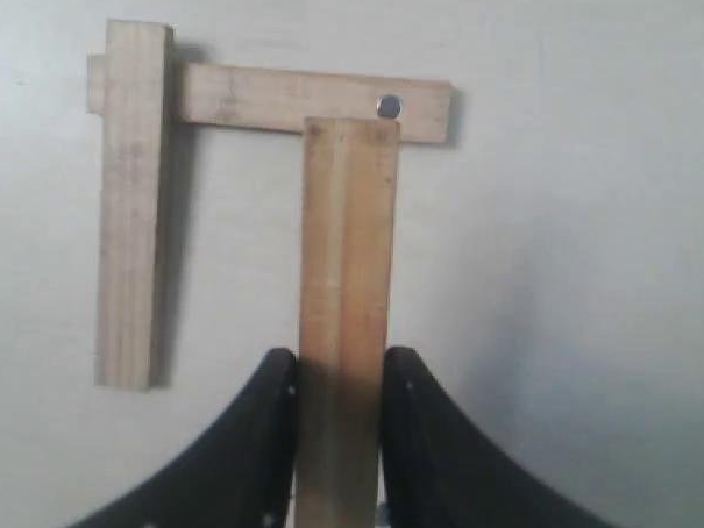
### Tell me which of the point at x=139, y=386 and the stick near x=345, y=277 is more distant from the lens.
The point at x=139, y=386.

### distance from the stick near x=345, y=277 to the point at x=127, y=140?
10 centimetres.

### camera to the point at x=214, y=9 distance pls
17 centimetres.

